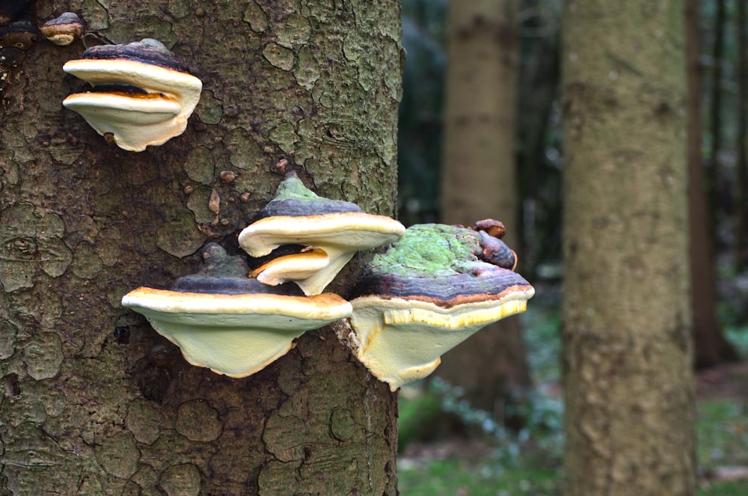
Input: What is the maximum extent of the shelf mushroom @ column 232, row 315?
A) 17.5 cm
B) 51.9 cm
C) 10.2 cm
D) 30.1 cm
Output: A
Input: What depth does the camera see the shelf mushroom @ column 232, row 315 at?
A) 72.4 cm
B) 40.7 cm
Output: A
